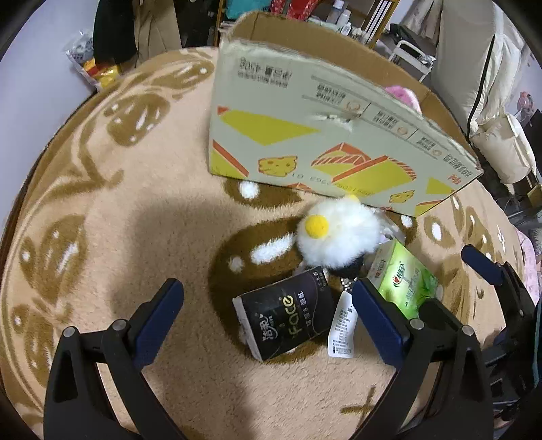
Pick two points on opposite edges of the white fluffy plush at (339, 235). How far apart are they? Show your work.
True size ~ 5.0 cm
Edges: (323, 199), (352, 263)
Size in pixels = sqrt((352 - 323)**2 + (263 - 199)**2) = 70 px
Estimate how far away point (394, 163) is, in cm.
13.0
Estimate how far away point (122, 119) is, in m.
0.184
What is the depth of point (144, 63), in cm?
27.1
